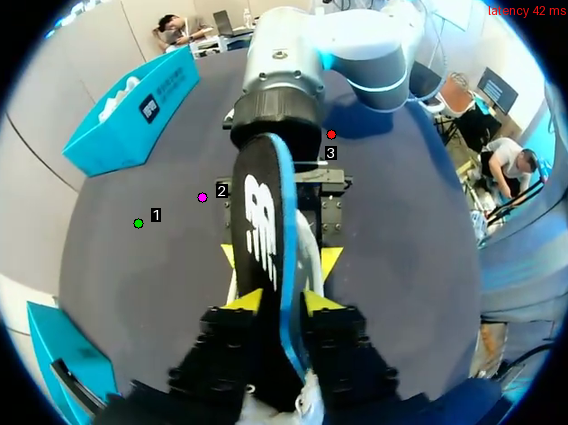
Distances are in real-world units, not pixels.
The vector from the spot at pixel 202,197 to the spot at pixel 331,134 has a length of 23.4 cm.
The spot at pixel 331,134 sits 30.2 cm from the camera.
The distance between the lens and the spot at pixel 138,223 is 25.6 cm.
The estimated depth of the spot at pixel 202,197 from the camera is 26.5 cm.
